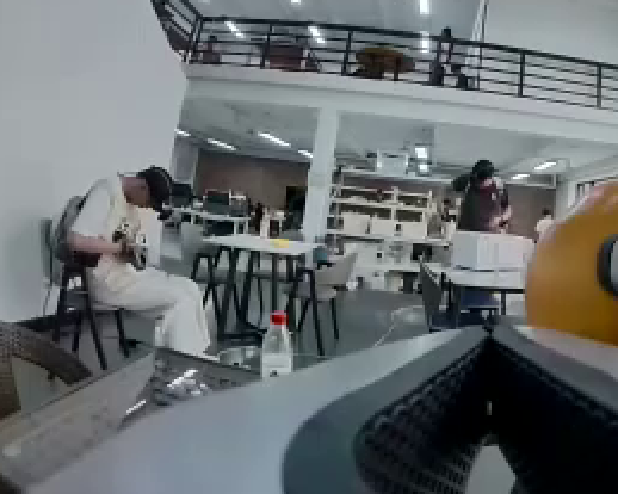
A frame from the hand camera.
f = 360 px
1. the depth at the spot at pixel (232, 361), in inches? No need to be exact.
100 in
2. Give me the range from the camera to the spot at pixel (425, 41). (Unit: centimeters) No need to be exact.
474 cm
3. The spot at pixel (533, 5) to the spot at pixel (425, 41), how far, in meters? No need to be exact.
1.81 m
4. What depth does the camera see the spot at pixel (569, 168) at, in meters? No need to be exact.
5.62 m
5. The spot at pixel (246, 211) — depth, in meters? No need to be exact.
8.21 m
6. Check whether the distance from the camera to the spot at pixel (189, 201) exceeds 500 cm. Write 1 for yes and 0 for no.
1
